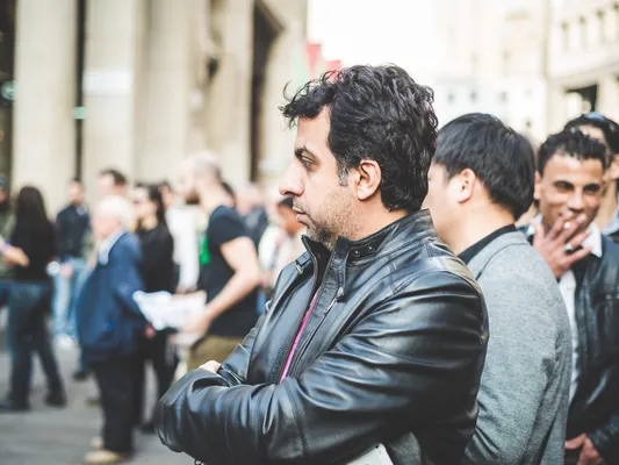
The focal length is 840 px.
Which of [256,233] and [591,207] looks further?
[256,233]

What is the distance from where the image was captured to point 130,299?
6437mm

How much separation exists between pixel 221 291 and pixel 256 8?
24980 millimetres

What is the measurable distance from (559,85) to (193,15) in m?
34.2

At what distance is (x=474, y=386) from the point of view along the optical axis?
178 cm

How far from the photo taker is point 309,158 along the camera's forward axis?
1887mm

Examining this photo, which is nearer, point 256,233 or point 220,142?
point 256,233

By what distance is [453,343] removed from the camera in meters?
1.68

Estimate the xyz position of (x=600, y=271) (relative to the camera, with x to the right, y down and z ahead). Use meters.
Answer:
(1.09, 0.14, 3.11)

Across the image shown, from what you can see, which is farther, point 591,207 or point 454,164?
point 591,207

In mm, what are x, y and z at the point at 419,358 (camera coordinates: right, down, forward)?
(218, 249, 1649)

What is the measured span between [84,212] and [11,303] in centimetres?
450

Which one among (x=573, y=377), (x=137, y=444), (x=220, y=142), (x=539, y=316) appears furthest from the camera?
(x=220, y=142)

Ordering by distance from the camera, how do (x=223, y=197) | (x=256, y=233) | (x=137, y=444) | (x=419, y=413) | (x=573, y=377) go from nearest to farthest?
(x=419, y=413)
(x=573, y=377)
(x=223, y=197)
(x=137, y=444)
(x=256, y=233)

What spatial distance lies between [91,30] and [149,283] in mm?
9528

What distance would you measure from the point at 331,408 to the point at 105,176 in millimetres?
8165

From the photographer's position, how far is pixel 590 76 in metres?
42.4

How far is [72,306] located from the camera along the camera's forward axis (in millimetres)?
12383

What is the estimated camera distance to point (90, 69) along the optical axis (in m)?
15.9

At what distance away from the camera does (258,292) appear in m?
5.84

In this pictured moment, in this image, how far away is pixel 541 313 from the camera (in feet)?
7.76

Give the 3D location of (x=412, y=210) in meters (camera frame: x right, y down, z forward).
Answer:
(0.23, -0.05, 1.90)

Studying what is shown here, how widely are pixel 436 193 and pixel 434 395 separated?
1174 millimetres
